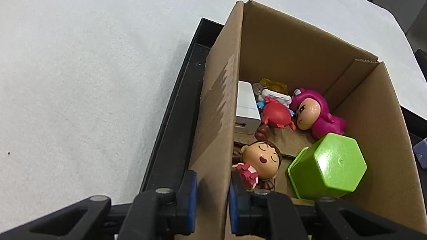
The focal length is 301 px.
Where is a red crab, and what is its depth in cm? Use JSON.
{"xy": [277, 114], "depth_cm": 26.7}
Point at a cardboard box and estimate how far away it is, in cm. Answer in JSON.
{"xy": [297, 47], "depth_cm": 26.8}
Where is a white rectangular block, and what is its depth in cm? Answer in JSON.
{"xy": [247, 106], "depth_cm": 26.2}
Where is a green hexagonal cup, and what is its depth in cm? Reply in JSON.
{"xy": [327, 170], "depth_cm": 21.8}
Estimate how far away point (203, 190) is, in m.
0.157
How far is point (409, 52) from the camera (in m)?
0.572
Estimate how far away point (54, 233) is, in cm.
7.0
